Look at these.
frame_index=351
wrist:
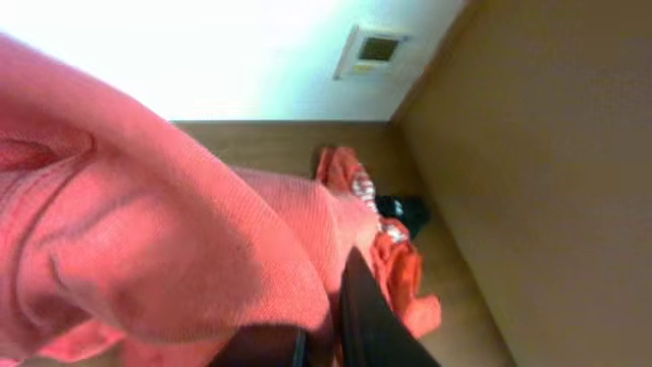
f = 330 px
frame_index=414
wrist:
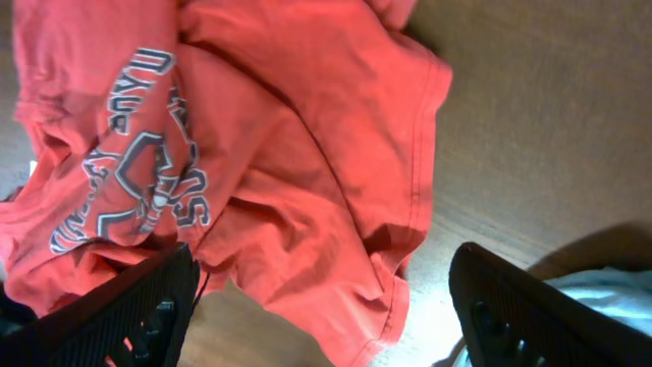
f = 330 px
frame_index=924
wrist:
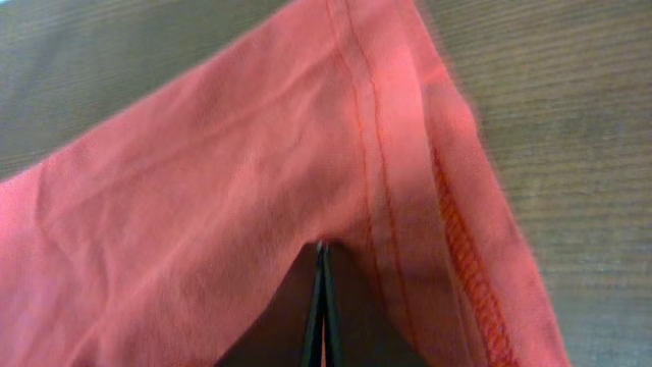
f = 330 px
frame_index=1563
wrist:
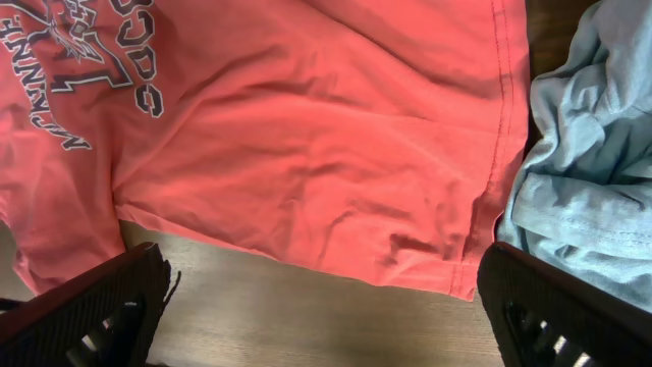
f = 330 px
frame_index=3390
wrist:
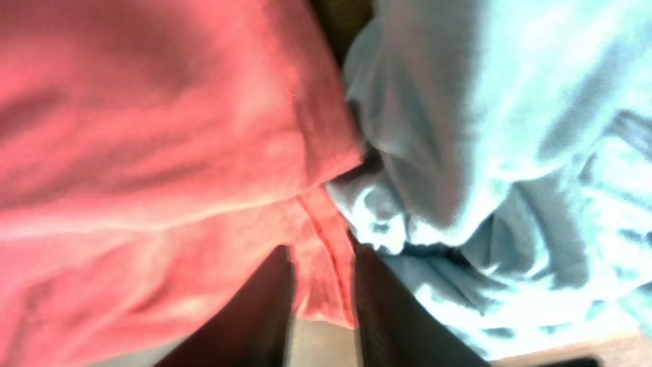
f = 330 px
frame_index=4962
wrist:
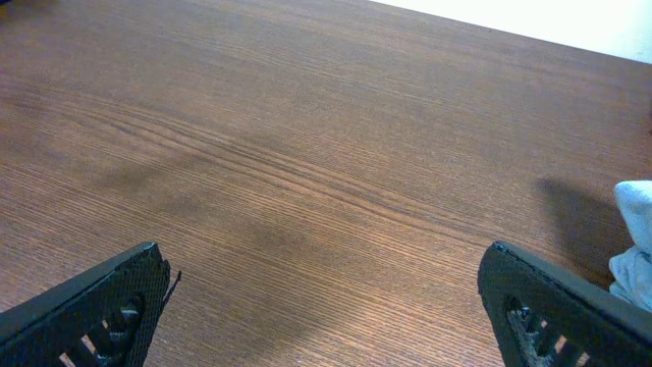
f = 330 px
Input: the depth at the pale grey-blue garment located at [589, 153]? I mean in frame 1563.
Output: 21.5 cm
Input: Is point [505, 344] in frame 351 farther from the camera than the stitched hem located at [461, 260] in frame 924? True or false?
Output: true
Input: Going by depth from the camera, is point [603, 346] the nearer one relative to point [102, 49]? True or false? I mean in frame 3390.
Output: false
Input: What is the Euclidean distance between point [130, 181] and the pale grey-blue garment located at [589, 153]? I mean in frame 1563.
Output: 41.6 cm
